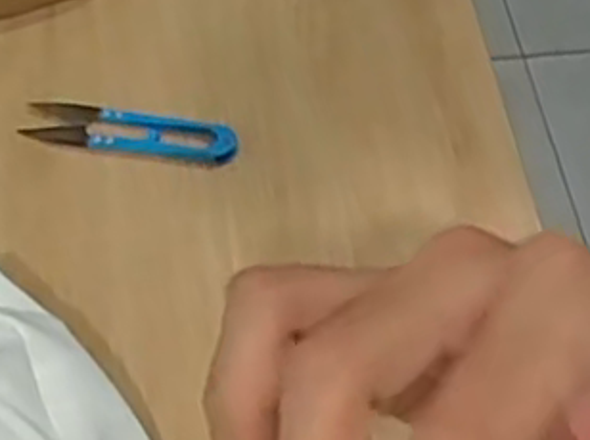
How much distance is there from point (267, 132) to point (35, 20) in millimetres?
169

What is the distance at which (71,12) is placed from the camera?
66.3 cm

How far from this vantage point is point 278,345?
0.841 ft

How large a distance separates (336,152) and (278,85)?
5.7 cm

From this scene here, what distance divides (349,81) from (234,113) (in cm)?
7.3

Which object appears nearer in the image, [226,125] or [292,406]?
[292,406]

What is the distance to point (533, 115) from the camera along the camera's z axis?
171.4 cm

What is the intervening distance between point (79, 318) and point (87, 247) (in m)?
0.04

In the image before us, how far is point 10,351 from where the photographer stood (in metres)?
0.46

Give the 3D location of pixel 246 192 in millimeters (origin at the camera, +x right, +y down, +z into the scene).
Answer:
(-26, -15, 588)

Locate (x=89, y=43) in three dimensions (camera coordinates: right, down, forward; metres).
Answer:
(-0.123, -0.106, 0.649)

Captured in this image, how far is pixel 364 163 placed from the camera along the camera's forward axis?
1.980 ft

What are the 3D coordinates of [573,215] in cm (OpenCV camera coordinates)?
(42.5, -0.8, 167.0)

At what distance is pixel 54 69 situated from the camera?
0.64 m

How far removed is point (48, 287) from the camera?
1.804 ft

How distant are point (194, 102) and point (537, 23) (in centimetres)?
129.1

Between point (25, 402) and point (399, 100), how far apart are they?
0.29 m

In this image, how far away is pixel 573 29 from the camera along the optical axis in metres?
1.78

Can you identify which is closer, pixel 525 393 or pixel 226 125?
pixel 525 393

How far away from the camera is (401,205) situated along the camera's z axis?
0.59 m
